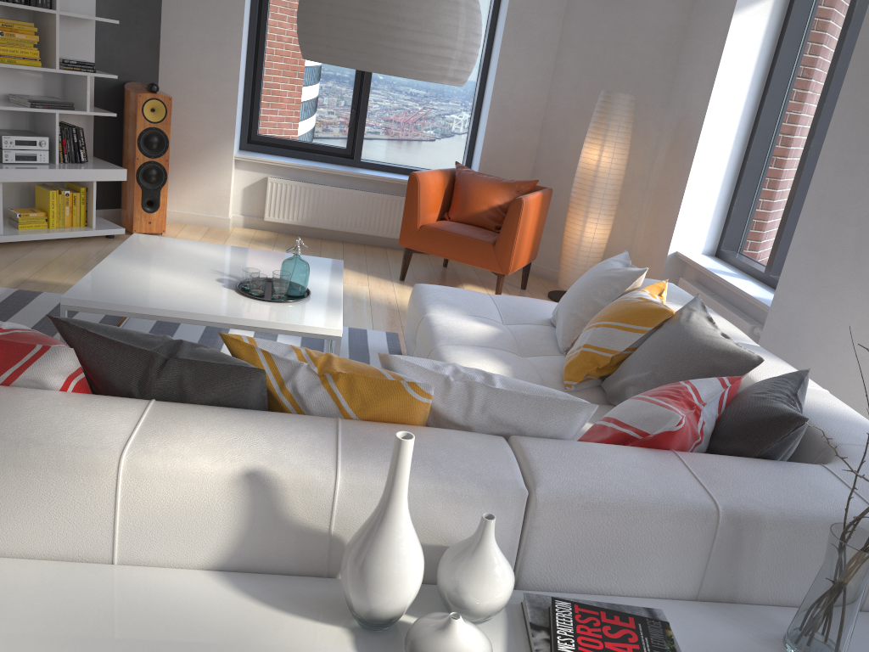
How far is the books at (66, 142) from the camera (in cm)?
507.5
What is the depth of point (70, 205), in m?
5.165
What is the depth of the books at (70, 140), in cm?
511.3
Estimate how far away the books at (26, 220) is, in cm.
497.4
